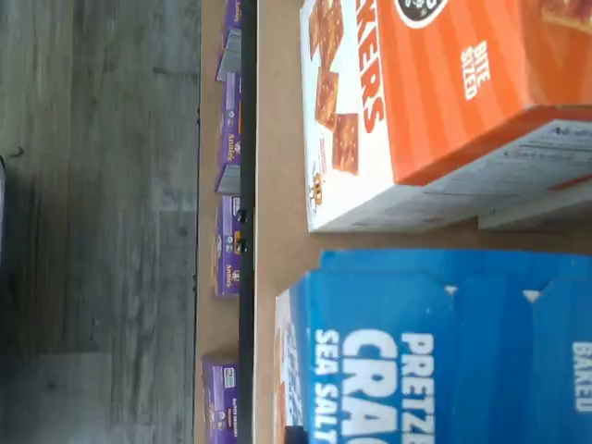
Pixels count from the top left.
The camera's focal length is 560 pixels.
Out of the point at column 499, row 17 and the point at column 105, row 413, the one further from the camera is the point at column 105, row 413.
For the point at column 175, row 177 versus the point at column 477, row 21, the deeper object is the point at column 175, row 177.
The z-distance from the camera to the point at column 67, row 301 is 95.0cm.
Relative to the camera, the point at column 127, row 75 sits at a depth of 103.0cm.
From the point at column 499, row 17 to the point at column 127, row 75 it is 99.6cm.
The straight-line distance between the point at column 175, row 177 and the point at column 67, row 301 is 28.2cm.
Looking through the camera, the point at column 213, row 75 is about 100.1cm away.
